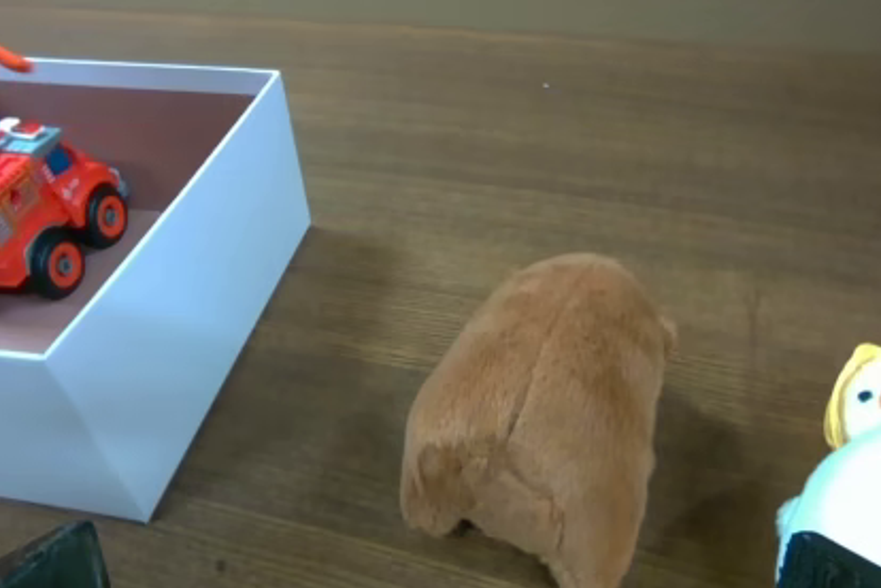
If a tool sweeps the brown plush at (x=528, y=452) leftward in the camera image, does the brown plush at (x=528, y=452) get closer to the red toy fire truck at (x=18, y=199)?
yes
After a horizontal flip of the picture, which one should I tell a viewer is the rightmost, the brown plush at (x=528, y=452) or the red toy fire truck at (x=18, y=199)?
the red toy fire truck
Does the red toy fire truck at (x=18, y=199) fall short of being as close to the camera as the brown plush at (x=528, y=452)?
yes
